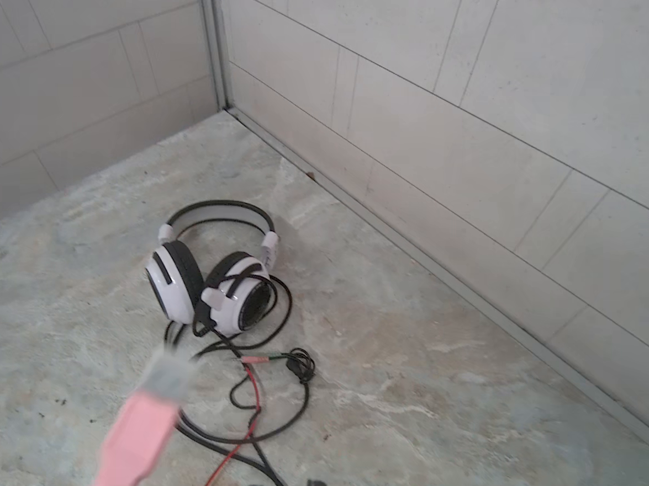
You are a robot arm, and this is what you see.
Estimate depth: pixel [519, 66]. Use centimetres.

That's 41.7 centimetres.

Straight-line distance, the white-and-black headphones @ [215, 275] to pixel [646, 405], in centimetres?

Best guess: 53.0 centimetres.

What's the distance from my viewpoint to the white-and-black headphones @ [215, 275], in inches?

16.6 inches from the camera.

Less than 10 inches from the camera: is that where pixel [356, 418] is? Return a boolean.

False

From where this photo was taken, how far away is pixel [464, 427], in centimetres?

43.2 centimetres or so.

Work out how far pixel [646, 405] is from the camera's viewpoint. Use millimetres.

About 467 millimetres from the camera.

